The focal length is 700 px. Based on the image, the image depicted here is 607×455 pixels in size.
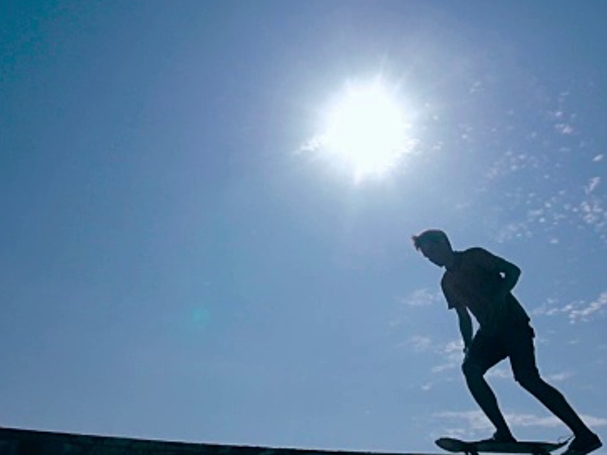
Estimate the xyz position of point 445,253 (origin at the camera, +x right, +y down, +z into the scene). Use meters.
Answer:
(1.68, 0.31, 8.25)

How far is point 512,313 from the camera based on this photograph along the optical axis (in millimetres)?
7917

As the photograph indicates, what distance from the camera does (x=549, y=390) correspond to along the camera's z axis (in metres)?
7.61

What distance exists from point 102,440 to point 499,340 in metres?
4.37

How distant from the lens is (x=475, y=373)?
800 cm

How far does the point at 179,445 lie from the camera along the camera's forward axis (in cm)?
678

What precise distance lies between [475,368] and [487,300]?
798 mm

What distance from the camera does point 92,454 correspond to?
6568mm

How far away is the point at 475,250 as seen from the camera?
8199 mm

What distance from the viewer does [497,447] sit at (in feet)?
23.6

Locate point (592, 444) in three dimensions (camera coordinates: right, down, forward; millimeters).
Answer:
(3006, 2253, 7275)

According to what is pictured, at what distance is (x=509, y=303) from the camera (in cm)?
794

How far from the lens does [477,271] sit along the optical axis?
816 cm

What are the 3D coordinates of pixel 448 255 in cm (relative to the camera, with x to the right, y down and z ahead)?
(172, 33, 826)
